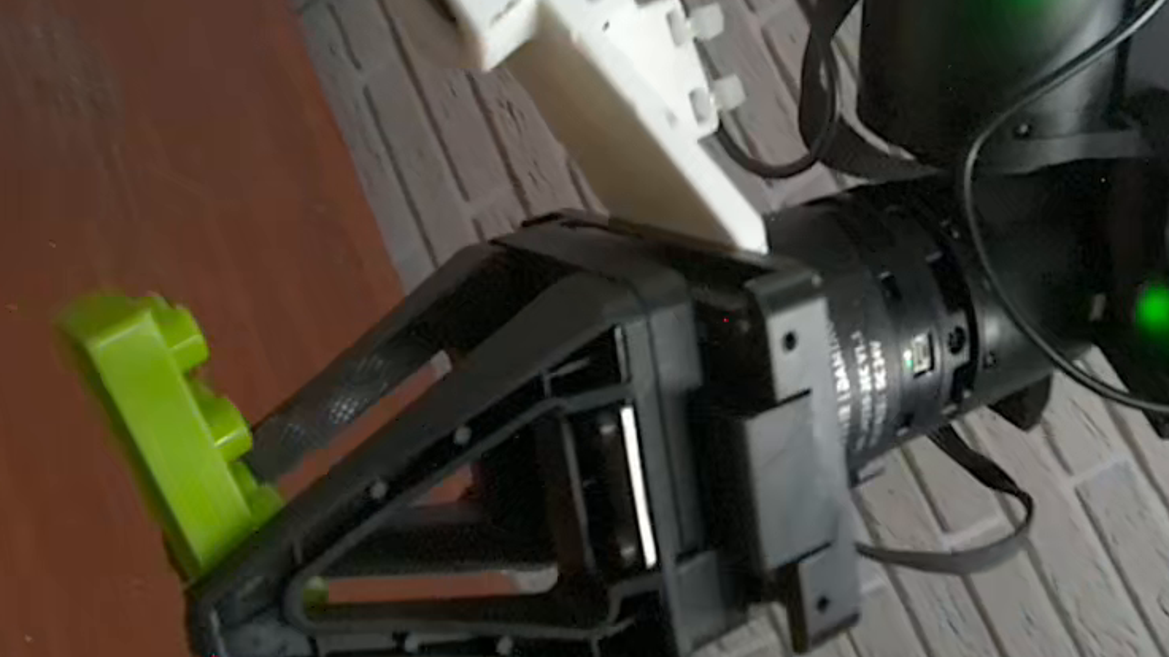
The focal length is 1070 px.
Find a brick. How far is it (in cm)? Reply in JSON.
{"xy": [159, 424], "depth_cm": 16.7}
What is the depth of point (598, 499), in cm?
18.5
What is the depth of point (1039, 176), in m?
0.262
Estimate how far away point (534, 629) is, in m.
0.182
